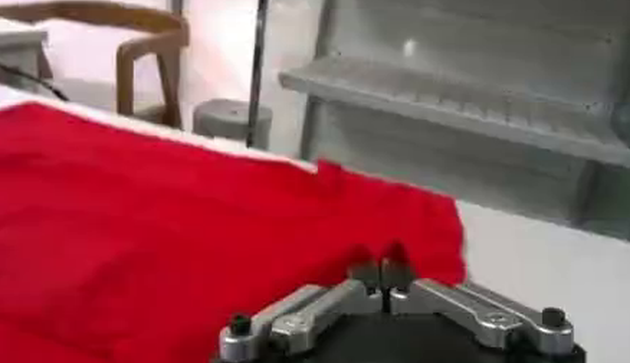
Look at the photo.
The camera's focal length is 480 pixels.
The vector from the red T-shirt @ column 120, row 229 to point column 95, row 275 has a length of 2.3 in.
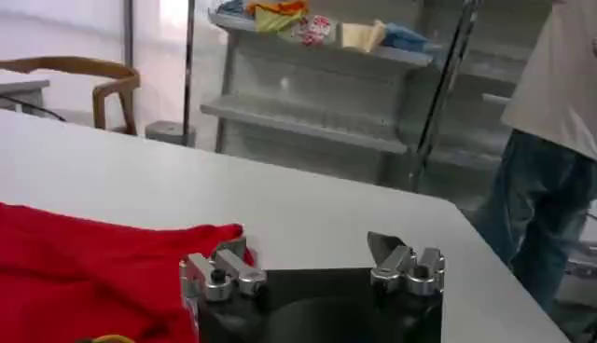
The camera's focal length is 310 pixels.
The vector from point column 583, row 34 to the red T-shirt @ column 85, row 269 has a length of 52.9 in.
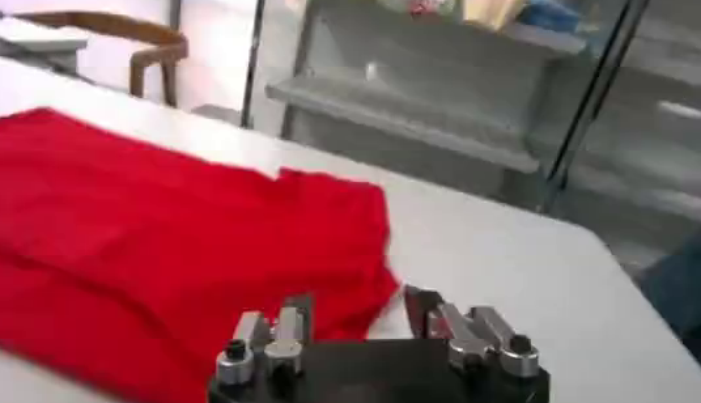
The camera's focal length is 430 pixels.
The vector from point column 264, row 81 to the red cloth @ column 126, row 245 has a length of 44.6 in.
